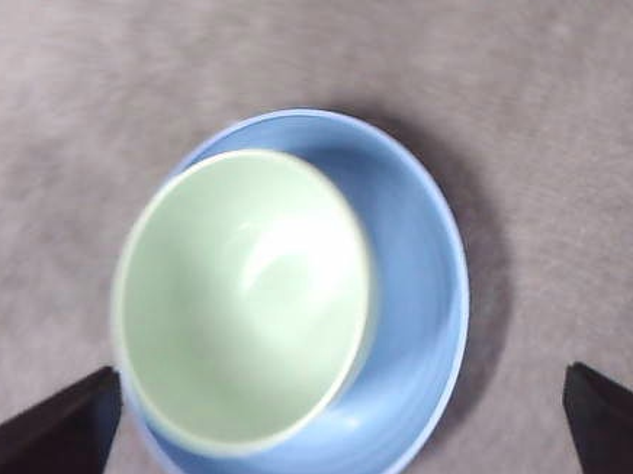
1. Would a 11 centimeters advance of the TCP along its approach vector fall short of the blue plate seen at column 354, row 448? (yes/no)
yes
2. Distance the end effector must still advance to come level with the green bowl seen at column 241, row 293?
It's 20.5 centimeters.
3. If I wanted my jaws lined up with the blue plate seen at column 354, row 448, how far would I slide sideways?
Should be 0.5 centimeters right.
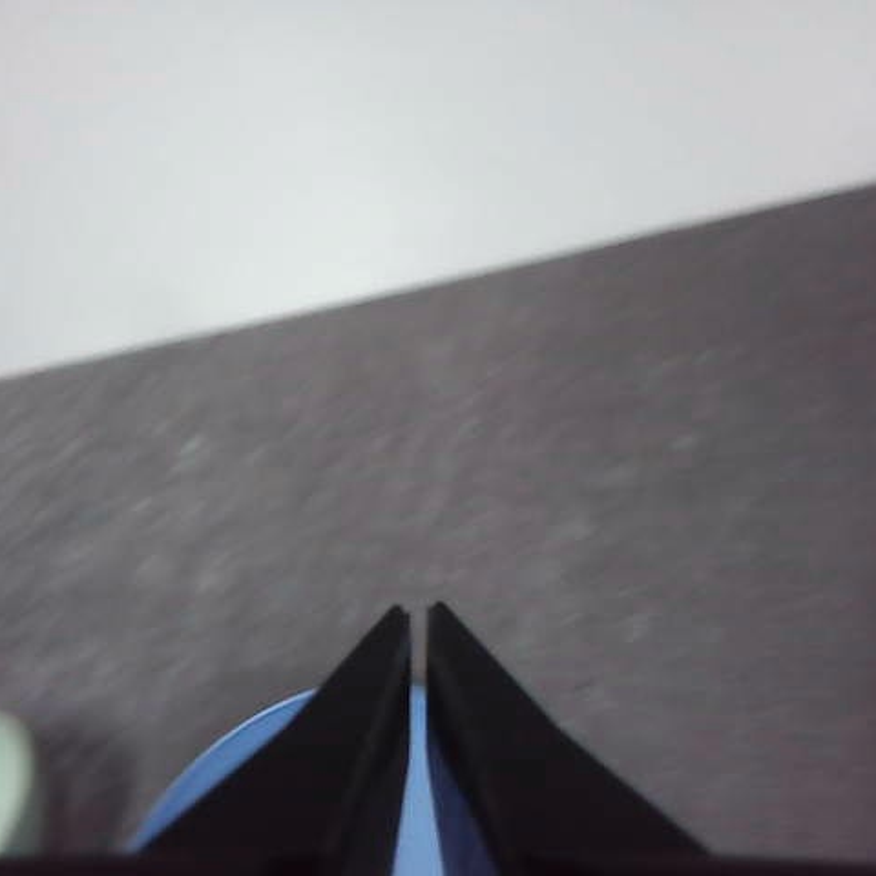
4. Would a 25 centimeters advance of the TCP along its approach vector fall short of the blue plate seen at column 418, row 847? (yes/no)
no
